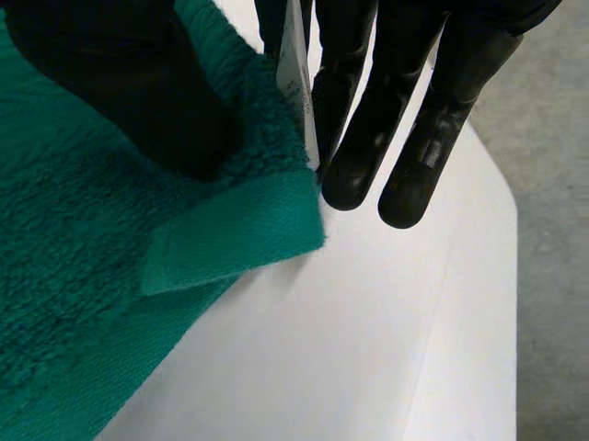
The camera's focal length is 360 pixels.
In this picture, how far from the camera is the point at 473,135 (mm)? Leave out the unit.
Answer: 527
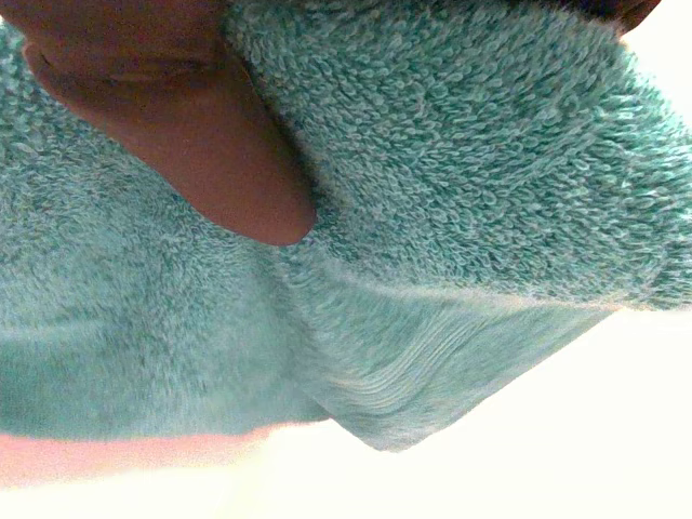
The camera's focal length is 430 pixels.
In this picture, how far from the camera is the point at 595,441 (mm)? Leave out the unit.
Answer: 500
